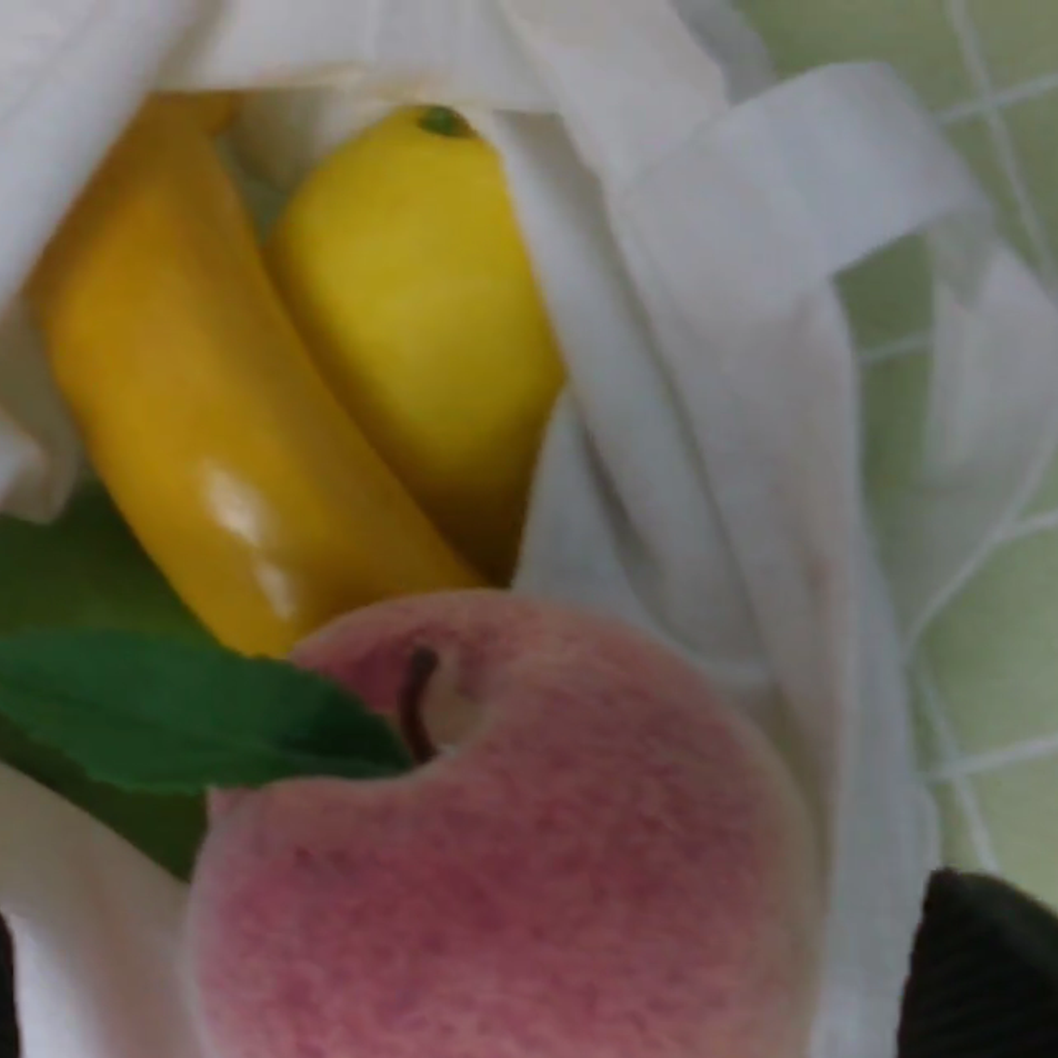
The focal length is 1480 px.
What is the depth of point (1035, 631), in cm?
28.0
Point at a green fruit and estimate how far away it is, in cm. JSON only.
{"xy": [66, 577], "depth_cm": 22.7}
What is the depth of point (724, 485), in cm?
21.2
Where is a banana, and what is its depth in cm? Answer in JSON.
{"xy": [208, 447], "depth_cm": 21.1}
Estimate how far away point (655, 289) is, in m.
0.208
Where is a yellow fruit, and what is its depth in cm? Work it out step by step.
Location: (424, 312)
Edge pixels: (342, 144), (530, 477)
Span in pixels = √((530 − 342)² + (477 − 144)²) = 382 px
Physical span ≈ 6.0 cm
Depth = focal length × physical span ÷ span in pixels = 1480 × 6.0 ÷ 382 = 23.2 cm
